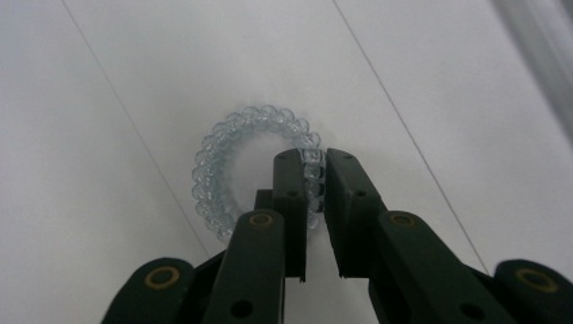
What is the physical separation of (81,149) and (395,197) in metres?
0.128

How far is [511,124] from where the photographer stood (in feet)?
0.364

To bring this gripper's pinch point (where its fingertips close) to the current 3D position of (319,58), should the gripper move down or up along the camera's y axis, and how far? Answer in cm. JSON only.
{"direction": "up", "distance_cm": 4.7}

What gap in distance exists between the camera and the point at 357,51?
0.113 metres

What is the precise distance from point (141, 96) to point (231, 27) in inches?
1.79

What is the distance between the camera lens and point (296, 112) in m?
0.112

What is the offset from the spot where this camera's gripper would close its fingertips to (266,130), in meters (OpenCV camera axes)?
(-0.015, -0.017, -0.013)

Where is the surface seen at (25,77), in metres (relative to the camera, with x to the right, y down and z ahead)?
(-0.107, -0.035, 0.120)

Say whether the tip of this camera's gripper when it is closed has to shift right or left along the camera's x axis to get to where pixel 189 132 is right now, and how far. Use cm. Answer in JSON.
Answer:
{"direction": "left", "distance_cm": 4.7}

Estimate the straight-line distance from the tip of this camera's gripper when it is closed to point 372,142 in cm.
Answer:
2.8

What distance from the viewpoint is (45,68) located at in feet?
0.391

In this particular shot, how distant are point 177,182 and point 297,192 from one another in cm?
6.2

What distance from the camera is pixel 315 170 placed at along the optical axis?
0.307 ft

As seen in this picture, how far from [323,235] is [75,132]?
0.108 m

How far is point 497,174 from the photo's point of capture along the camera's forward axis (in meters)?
0.112

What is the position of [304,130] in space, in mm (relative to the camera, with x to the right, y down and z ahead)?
(6, -11, 99)

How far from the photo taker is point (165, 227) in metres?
0.120

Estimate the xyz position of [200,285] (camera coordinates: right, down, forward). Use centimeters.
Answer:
(-1.8, 2.7, 6.3)

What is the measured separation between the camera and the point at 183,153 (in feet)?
0.388

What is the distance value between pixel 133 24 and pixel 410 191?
0.128m

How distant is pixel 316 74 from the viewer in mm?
114
